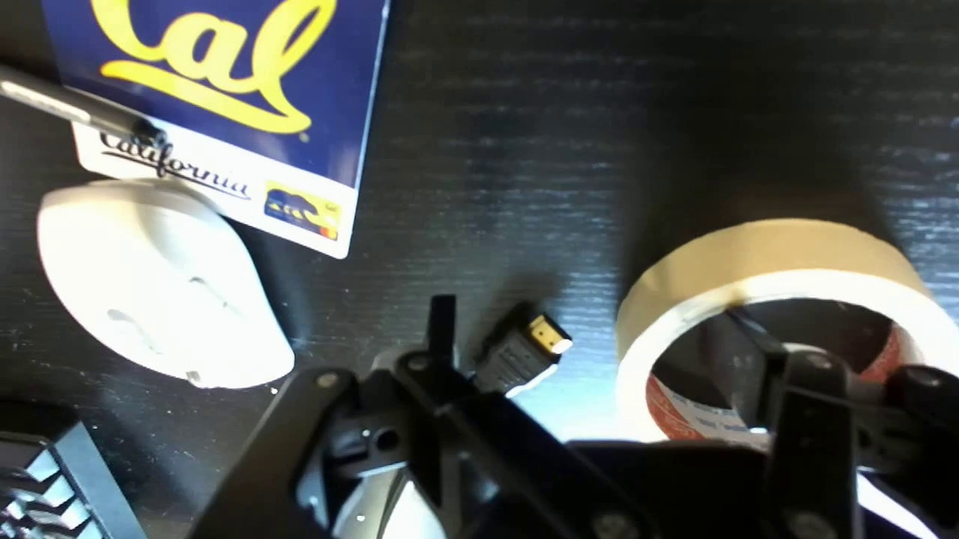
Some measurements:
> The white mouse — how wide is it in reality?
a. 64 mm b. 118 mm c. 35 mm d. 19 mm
a. 64 mm
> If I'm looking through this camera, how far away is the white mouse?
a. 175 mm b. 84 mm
a. 175 mm
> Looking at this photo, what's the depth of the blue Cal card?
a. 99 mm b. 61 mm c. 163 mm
c. 163 mm
